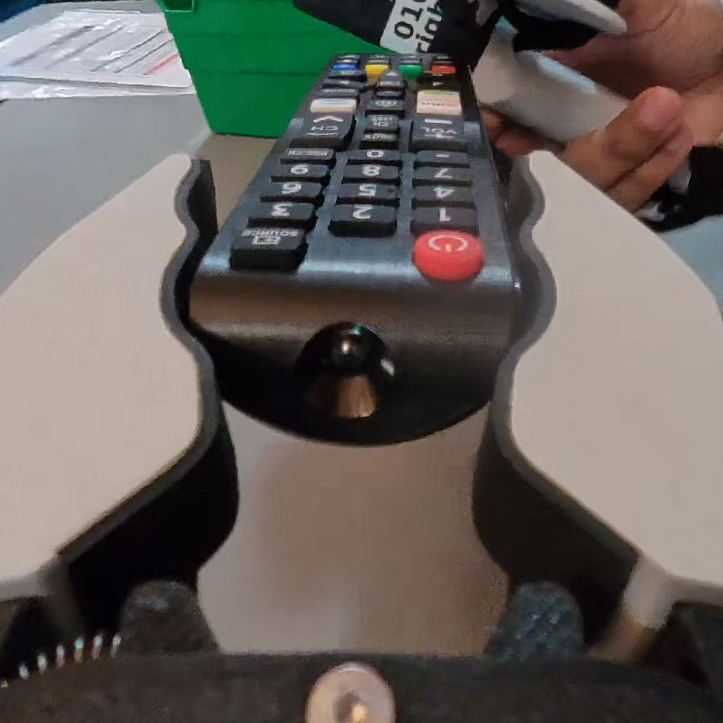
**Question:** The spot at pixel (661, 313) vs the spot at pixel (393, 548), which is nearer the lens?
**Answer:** the spot at pixel (661, 313)

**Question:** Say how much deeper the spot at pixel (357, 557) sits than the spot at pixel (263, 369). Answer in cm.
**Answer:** 16.2 cm

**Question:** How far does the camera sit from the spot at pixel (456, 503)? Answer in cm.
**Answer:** 26.8 cm

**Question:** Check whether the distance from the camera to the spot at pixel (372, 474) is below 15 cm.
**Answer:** no

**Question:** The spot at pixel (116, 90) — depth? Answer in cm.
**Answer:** 58.7 cm

